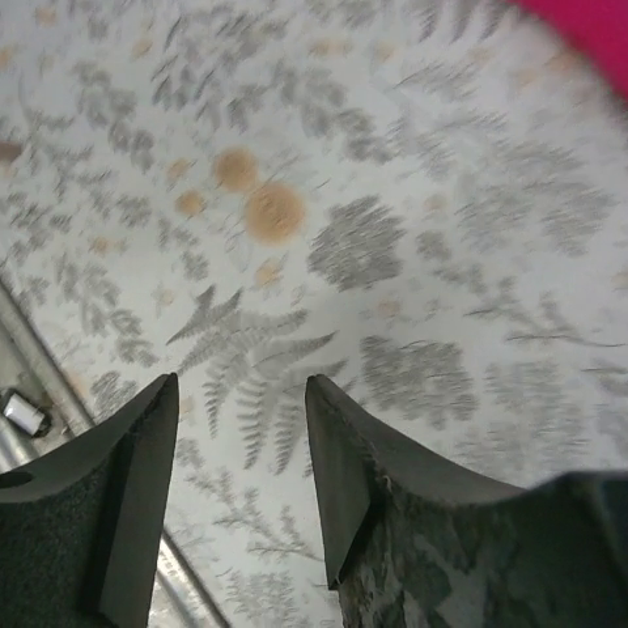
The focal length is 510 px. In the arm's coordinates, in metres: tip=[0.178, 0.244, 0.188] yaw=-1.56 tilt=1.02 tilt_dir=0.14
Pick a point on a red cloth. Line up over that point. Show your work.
Red cloth: at (614, 32)
Where the gripper would land: (303, 387)
Error right in the image ≈ 0.185 m
Error up in the image ≈ 0.203 m
Image right, in the arm's axes = (cos(yaw), sin(yaw)) = (cos(-1.56), sin(-1.56)) = (0.011, -1.000)
Image up, in the arm's axes = (-sin(yaw), cos(yaw)) = (1.000, 0.011)
Move = error right × image right + error up × image up = 0.185 × (0.011, -1.000) + 0.203 × (1.000, 0.011) = (0.205, -0.183) m
Target = tip + move = (0.178, 0.244) + (0.205, -0.183) = (0.383, 0.061) m
Distance to move = √(0.205² + (-0.183)²) = 0.275 m
Lined up to begin with (within 0.02 m)? 0.275 ≥ 0.02, so no
